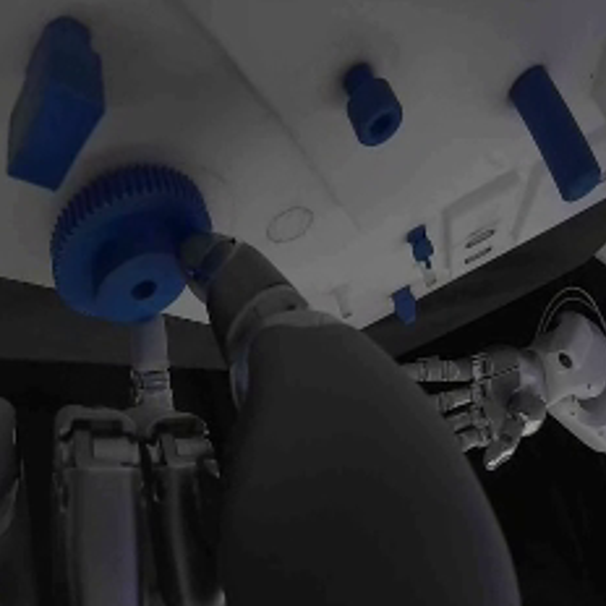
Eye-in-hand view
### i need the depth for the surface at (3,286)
11.7 centimetres

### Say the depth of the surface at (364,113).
8.5 centimetres

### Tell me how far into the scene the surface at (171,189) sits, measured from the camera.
10.7 centimetres

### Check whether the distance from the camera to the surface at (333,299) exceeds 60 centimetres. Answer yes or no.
No

